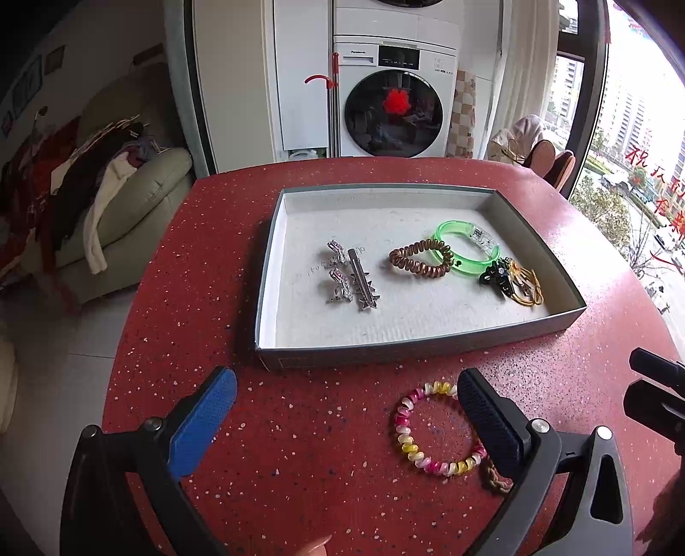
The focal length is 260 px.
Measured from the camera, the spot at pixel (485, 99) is 107 cm away.
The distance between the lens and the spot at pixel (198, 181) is 41 cm.
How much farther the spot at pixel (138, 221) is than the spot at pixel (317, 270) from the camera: 42 cm.
